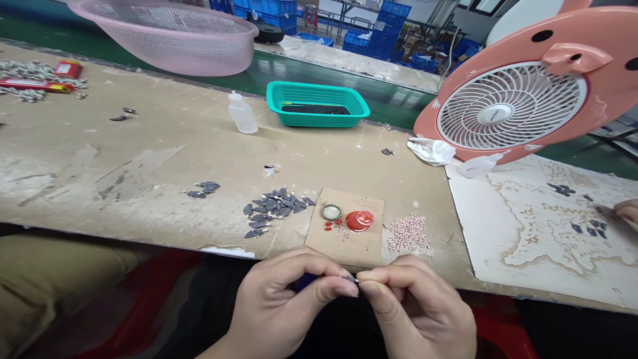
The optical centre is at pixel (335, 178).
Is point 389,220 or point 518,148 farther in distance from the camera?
point 518,148

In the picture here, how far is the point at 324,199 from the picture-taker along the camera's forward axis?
25.2 cm

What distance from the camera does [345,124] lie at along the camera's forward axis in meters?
0.372

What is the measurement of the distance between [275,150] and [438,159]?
34.8 cm

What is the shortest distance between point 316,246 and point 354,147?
26.5cm

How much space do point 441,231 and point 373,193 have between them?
0.135 m

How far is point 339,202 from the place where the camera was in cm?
25.2

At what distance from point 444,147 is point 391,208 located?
225mm

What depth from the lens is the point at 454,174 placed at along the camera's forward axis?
0.356m

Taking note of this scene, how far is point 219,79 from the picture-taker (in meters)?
0.449

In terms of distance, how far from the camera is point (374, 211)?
0.844 ft

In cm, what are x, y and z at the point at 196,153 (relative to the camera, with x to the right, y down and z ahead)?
(-23.5, -5.7, 26.7)

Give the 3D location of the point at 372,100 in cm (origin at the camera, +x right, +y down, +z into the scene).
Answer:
(12.4, -34.4, 52.0)

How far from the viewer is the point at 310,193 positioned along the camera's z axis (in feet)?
0.852

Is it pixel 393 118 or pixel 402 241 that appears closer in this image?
pixel 402 241

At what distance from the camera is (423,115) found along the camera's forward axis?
1.221 ft

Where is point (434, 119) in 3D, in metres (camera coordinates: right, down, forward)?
(0.227, -0.181, 0.361)

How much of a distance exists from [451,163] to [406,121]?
0.683 ft

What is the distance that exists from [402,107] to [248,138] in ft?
1.655

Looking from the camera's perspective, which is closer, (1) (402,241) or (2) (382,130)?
(1) (402,241)

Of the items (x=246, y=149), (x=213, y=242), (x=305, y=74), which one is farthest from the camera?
(x=305, y=74)

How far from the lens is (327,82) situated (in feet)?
1.792

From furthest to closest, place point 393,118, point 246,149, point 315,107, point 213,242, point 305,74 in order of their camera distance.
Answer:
point 305,74, point 393,118, point 315,107, point 246,149, point 213,242
